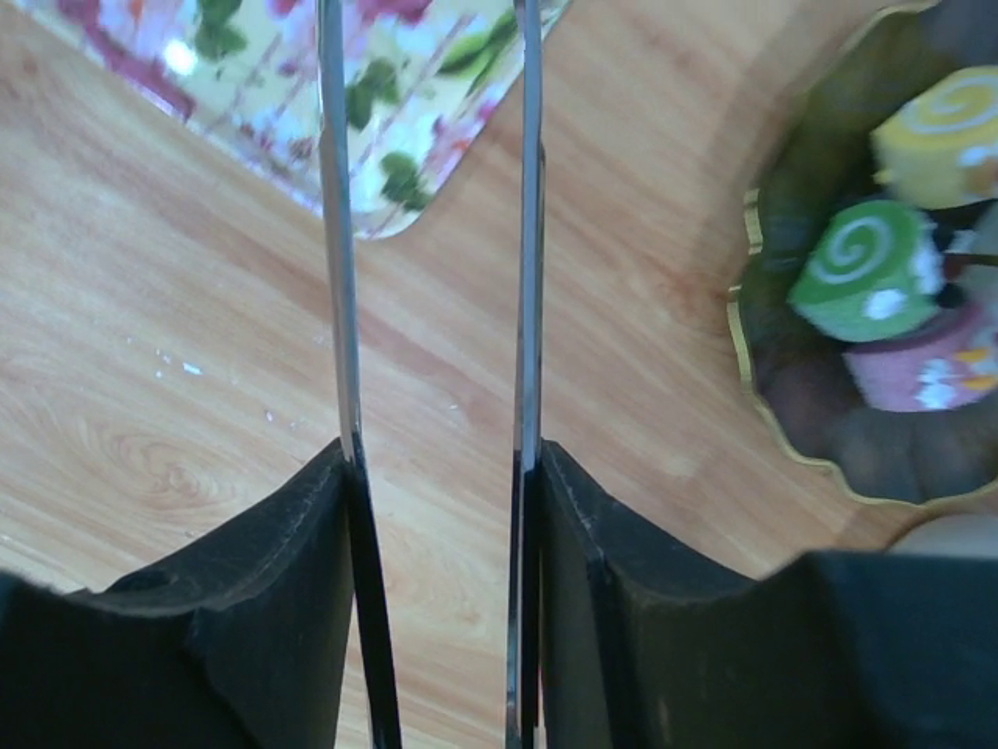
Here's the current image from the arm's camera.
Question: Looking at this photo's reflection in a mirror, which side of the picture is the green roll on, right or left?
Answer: Left.

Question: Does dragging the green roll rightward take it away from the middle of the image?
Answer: Yes.

